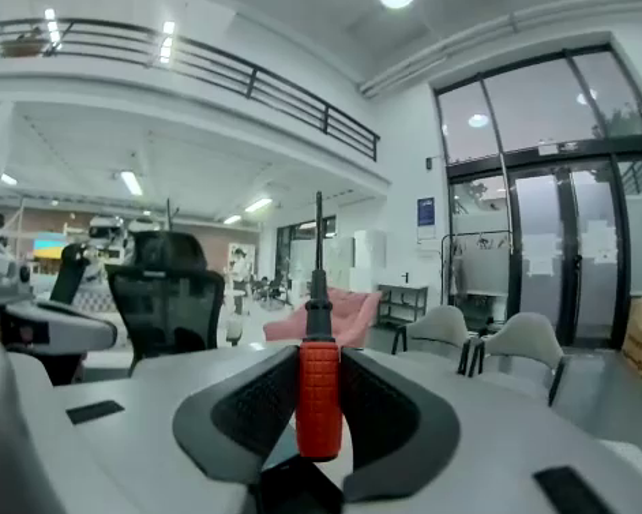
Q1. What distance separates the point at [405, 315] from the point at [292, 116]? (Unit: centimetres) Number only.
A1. 355.6

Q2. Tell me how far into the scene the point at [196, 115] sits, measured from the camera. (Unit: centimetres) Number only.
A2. 164.9

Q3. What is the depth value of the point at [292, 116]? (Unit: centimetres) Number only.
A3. 256.0

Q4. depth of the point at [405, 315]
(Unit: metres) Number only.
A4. 3.228

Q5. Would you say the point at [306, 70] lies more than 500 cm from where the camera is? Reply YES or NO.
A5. NO.

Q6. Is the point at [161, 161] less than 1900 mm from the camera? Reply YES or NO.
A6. NO.

